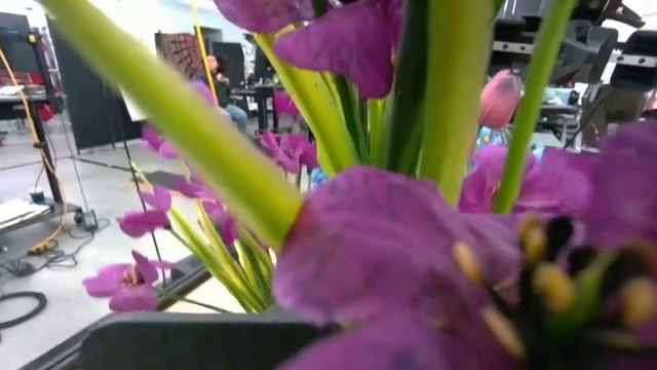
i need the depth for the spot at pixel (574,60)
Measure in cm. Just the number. 34.1
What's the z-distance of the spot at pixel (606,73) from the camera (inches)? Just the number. 14.8
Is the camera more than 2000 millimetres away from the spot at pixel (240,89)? yes
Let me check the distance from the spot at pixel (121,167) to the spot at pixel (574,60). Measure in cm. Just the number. 447.2
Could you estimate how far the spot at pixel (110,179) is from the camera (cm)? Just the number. 350.2
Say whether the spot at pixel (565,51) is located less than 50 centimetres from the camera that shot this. yes
